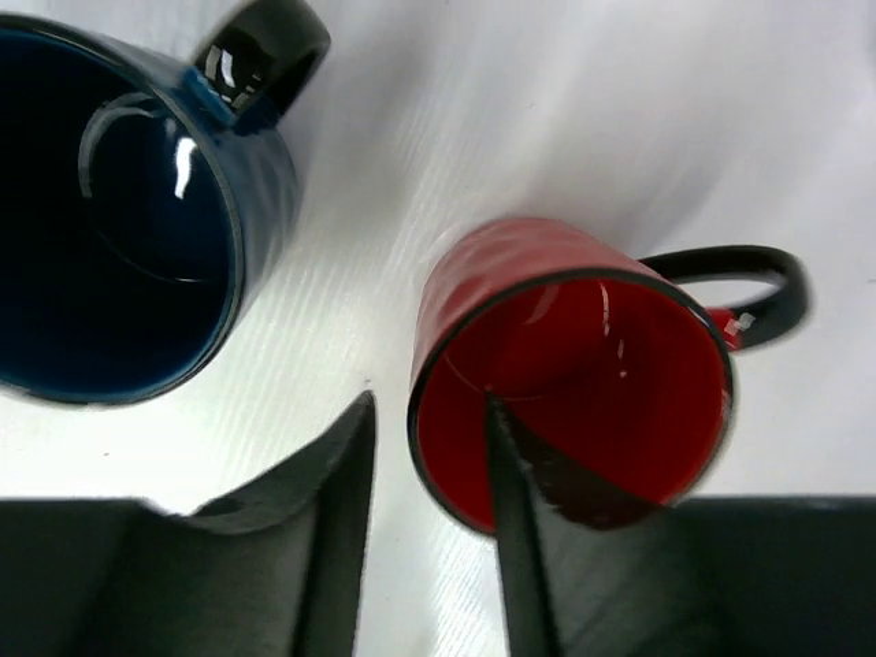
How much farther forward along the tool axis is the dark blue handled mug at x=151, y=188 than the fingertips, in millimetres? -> 85 millimetres
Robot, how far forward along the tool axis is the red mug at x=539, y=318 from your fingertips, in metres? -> 0.065 metres
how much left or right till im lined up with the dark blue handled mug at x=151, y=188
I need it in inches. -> Left by 4.0 inches
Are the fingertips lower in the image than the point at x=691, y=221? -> Yes
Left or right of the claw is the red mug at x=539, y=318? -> Right
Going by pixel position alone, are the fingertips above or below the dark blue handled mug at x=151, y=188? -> Below
